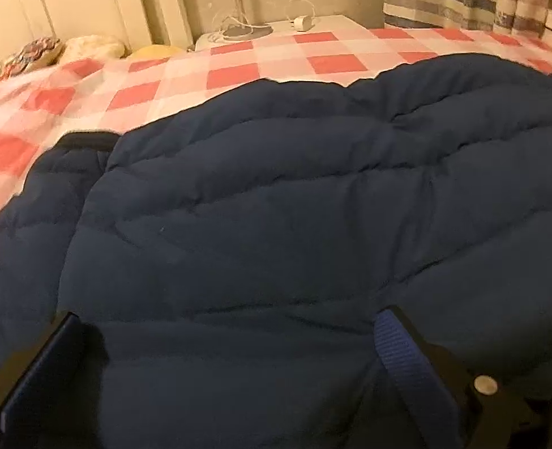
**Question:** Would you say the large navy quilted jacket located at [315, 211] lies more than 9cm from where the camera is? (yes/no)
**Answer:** Yes

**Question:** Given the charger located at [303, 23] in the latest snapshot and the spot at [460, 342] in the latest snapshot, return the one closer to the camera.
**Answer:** The spot at [460, 342] in the latest snapshot is nearer the lens.

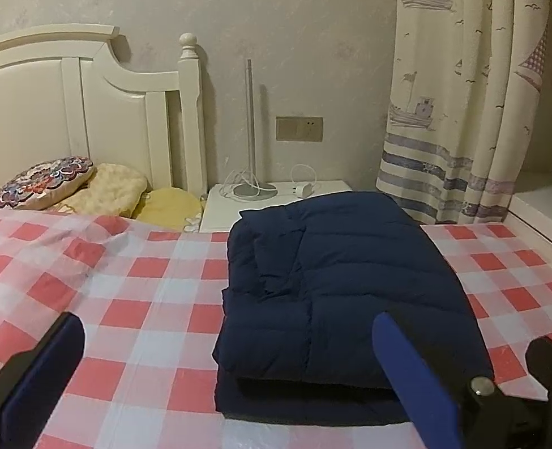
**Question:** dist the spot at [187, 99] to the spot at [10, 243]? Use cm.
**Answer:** It comes to 83.8cm.

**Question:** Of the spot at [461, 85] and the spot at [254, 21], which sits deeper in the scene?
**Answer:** The spot at [254, 21] lies farther out.

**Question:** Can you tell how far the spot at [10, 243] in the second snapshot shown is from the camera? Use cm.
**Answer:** That's 43.2cm.

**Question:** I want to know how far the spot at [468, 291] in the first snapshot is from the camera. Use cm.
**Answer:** Estimated at 12.1cm.

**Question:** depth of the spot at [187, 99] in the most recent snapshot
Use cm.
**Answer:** Looks like 111.9cm.

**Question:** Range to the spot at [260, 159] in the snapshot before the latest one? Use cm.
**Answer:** 14.3cm or so.

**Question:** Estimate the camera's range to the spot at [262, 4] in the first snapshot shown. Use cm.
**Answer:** I'd say 98.2cm.

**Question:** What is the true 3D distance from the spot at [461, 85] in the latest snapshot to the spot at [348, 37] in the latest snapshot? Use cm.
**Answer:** Straight line: 52.3cm.

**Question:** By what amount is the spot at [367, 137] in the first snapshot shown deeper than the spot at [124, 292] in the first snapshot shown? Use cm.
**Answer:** The spot at [367, 137] in the first snapshot shown sits 3.3cm further back.

